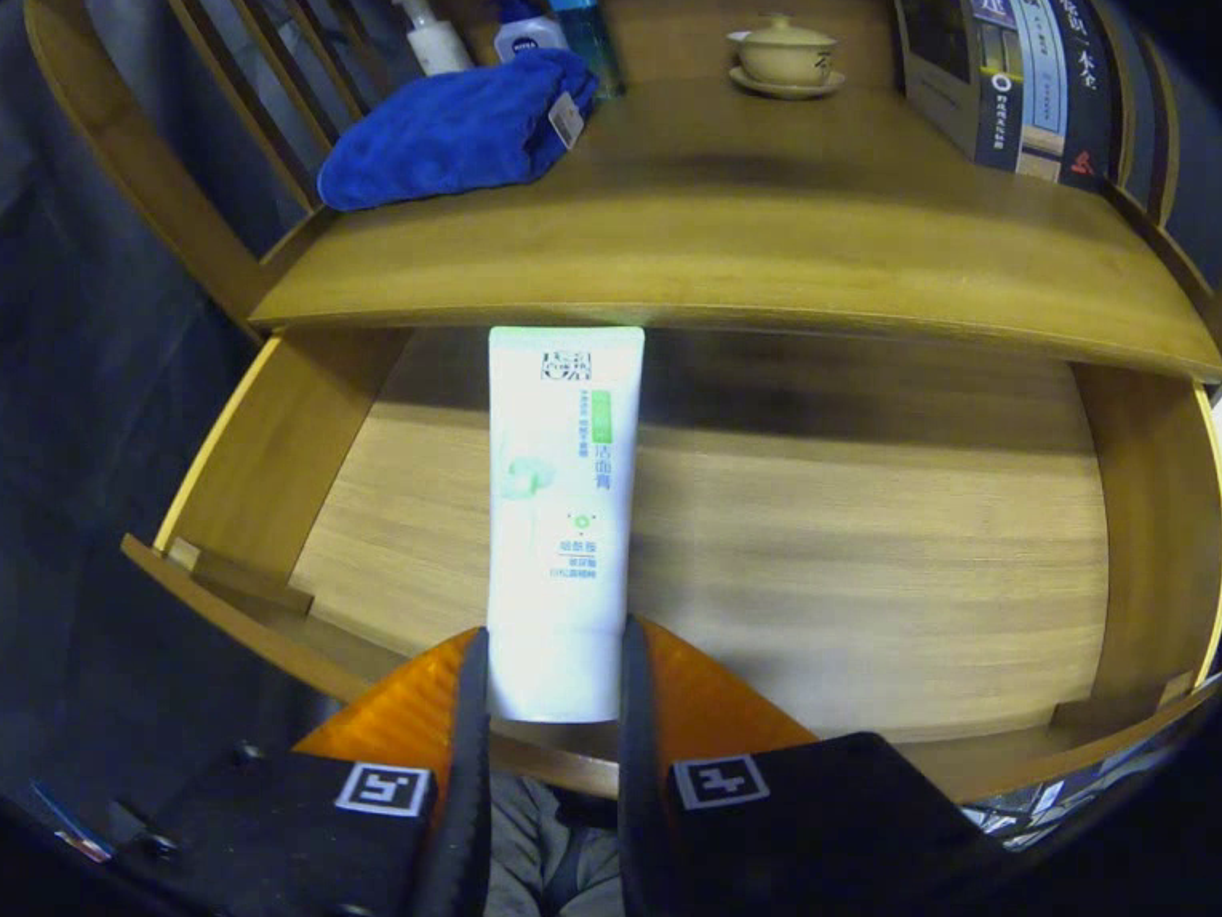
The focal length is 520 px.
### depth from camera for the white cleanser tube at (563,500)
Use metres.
Maybe 0.131 m.

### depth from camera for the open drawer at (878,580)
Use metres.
Maybe 0.226 m.

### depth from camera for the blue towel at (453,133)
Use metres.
Maybe 0.273 m.

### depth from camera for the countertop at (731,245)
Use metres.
Maybe 0.212 m.

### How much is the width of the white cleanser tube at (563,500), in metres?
0.036 m or so.

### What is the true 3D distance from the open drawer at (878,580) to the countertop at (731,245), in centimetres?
About 20.7 cm apart.

